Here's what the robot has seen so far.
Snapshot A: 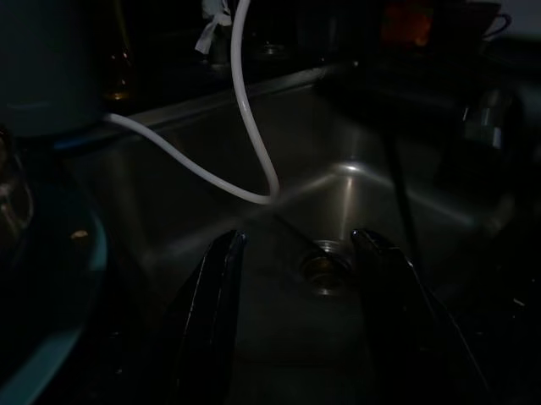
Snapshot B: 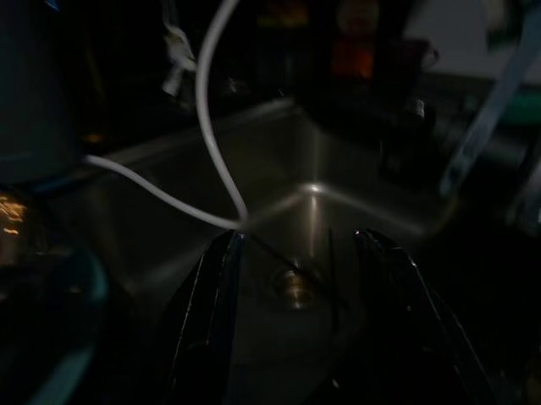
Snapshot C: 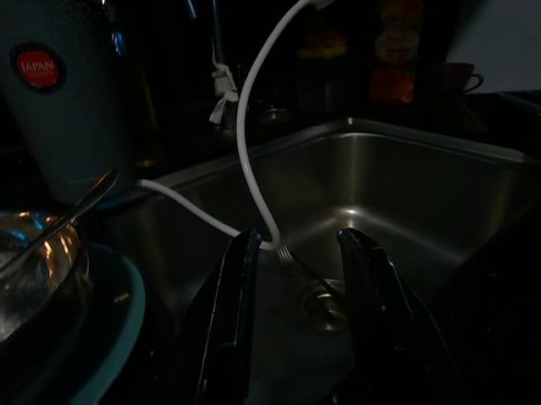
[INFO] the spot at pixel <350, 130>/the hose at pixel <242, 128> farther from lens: the spot at pixel <350, 130>
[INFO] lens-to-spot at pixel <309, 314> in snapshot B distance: 51.6 centimeters
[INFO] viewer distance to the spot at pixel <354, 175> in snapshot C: 69.9 centimeters
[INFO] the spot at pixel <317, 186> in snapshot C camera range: 68.8 centimeters
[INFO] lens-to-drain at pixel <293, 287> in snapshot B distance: 56.0 centimeters
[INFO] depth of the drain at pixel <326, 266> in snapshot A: 52.6 centimeters
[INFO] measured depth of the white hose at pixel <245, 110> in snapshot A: 35.2 centimeters
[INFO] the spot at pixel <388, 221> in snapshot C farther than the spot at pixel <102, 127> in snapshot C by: 27.9 centimeters
